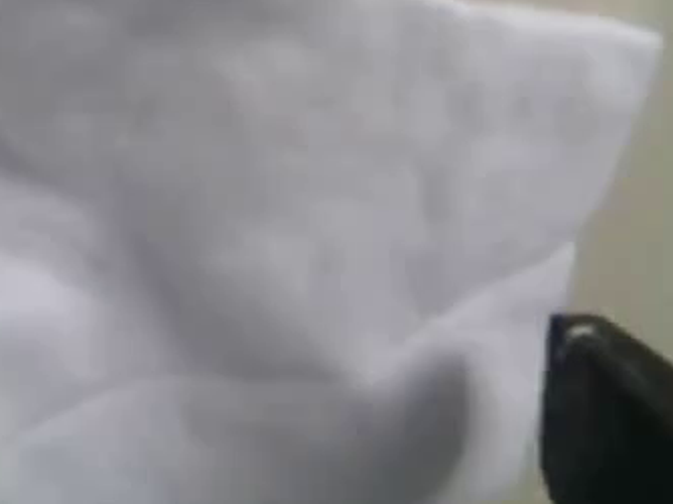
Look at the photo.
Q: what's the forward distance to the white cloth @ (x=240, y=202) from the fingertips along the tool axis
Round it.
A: 3 centimetres.
